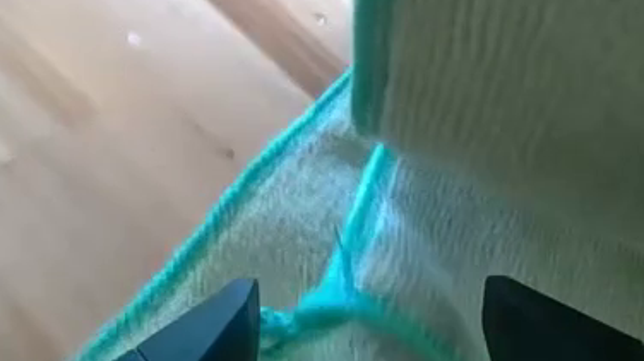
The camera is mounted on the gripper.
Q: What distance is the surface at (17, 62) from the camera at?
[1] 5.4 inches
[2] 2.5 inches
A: 1
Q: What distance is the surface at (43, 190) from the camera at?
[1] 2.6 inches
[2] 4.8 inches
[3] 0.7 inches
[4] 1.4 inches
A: 2
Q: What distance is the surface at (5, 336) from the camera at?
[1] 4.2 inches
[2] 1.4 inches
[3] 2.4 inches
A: 1
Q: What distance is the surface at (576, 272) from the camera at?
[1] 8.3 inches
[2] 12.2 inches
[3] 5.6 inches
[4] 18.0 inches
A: 3
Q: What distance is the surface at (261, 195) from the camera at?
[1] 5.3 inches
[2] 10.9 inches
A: 1
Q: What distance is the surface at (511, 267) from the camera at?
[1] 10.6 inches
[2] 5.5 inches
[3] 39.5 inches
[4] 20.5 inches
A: 2
